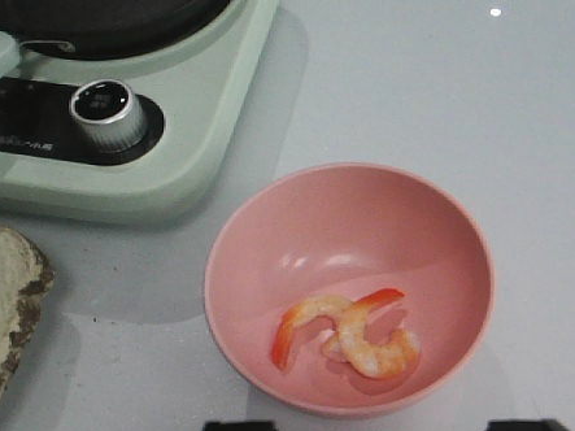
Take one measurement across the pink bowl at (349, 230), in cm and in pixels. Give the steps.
Real size ~ 13.0 cm
Opposite edges: (205, 290), (492, 290)
Apparent size = 492 - 205 = 287 px
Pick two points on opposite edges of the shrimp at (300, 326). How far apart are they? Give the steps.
Real size ~ 4.6 cm
Opposite edges: (271, 352), (336, 295)
Apparent size = sqrt((336 - 271)**2 + (352 - 295)**2) = 86 px
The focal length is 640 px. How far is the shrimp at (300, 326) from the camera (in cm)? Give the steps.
Depth = focal length * real size / apparent size = 640 * 4.6 / 86 = 34.2 cm
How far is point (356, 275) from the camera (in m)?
0.347
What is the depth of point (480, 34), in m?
0.460
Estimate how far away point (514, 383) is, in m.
0.330
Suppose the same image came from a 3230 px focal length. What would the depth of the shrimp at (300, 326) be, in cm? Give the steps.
Depth = focal length * real size / apparent size = 3230 * 4.6 / 86 = 172.8 cm
